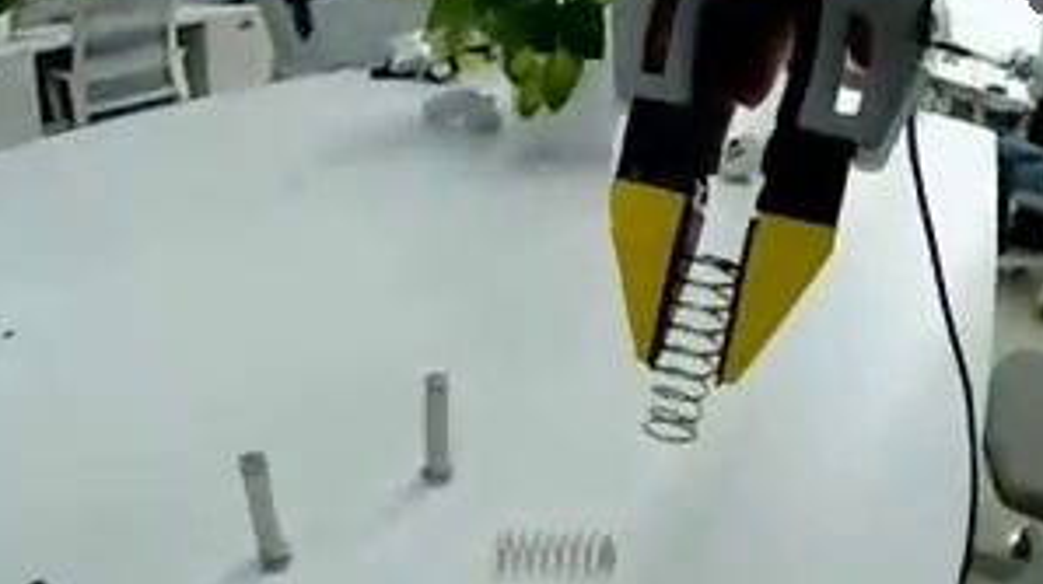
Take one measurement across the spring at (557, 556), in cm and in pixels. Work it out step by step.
Real span ≈ 5.4 cm
Edge pixels: (495, 556), (614, 556)
Span in pixels = 614 - 495 = 119 px
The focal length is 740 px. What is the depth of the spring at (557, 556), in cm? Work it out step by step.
Depth = focal length * real span / span in pixels = 740 * 5.4 / 119 = 33.6 cm
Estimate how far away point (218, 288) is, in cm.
52.4
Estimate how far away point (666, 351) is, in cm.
20.3
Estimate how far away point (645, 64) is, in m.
0.186
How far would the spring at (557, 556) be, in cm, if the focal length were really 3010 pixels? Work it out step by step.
Depth = focal length * real span / span in pixels = 3010 * 5.4 / 119 = 136.6 cm
